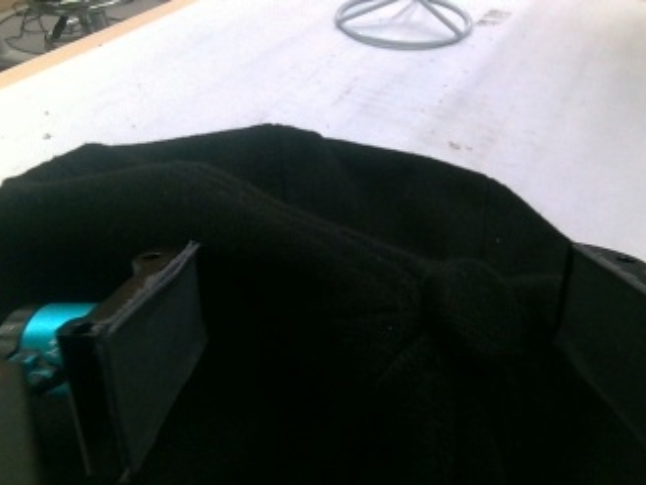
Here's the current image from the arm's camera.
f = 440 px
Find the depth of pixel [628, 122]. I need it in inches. Around 12.3 in.
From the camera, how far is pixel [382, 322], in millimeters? Pixel [382, 322] sits about 97 mm away.
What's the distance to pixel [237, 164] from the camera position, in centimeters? About 18.0 cm from the camera.
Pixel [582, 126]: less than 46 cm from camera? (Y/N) Y
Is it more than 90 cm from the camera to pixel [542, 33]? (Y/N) N
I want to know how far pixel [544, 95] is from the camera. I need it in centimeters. 33.8 cm or so.
